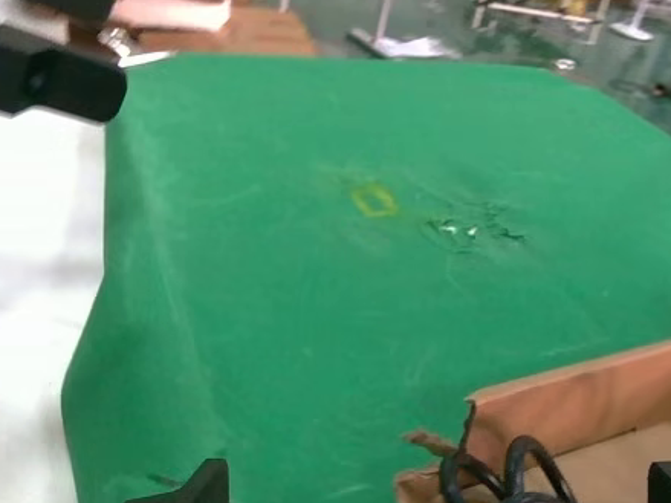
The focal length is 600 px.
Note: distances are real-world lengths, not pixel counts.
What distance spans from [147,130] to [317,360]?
26.3 centimetres

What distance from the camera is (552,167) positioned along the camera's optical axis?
0.55 m

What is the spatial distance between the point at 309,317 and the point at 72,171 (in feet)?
0.71

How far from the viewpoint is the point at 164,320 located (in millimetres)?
277

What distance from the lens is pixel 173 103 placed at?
0.53m

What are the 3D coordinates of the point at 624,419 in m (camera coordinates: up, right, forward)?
(-0.085, 0.145, 0.291)

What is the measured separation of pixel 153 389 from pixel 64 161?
0.858ft

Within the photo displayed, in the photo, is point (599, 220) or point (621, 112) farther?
point (621, 112)

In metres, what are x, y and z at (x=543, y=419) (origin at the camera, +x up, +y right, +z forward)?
(-0.074, 0.092, 0.259)

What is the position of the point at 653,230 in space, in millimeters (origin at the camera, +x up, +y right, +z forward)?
(18, 270, 483)

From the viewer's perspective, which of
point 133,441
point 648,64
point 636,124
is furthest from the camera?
point 648,64

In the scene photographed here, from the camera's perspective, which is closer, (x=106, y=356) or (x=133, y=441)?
(x=133, y=441)

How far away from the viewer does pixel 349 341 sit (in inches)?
13.02

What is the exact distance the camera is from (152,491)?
219 mm

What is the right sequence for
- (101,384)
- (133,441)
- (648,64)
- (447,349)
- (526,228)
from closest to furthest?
1. (133,441)
2. (101,384)
3. (447,349)
4. (526,228)
5. (648,64)

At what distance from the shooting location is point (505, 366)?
331mm

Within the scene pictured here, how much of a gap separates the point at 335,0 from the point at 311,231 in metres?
4.11

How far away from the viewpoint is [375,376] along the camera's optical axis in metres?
0.31

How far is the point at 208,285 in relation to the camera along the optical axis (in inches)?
13.80

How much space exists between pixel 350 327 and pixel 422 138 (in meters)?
0.27

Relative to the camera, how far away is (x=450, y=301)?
0.37 meters

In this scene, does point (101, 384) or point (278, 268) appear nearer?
point (101, 384)

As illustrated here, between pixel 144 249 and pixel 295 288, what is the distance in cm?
9.0
